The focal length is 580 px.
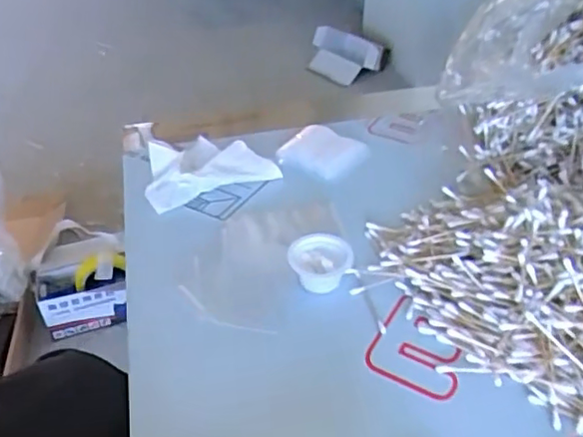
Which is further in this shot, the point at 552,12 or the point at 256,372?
the point at 552,12

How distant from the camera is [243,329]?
46.2 centimetres

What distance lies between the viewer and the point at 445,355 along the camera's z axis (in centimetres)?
44.1

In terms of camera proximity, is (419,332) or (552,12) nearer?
(419,332)

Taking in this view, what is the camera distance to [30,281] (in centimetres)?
101.5

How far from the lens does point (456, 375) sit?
0.429 m

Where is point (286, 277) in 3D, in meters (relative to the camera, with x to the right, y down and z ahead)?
(-0.005, 0.051, 0.498)

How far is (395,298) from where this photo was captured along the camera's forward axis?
0.485 m

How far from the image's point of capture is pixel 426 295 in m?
0.477

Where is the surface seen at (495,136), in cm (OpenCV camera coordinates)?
(20.8, -8.4, 59.2)

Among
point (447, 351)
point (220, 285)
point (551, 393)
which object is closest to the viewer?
point (551, 393)

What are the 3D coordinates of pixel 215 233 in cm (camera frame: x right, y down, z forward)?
(-7.3, 1.5, 55.8)

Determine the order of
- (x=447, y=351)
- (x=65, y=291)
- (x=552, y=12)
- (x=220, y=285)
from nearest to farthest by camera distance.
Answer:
(x=447, y=351), (x=220, y=285), (x=552, y=12), (x=65, y=291)

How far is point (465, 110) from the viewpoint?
640mm

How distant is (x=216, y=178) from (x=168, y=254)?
0.102 m

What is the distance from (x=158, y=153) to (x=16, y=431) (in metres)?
0.311

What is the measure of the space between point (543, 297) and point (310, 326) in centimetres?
17.5

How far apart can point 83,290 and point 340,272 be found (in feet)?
2.153

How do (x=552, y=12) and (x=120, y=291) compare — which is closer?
(x=552, y=12)

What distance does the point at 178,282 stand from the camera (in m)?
0.501

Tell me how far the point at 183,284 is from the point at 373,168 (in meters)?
0.255

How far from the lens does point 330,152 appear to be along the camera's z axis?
0.643 metres

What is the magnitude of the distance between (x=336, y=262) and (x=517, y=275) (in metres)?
0.144
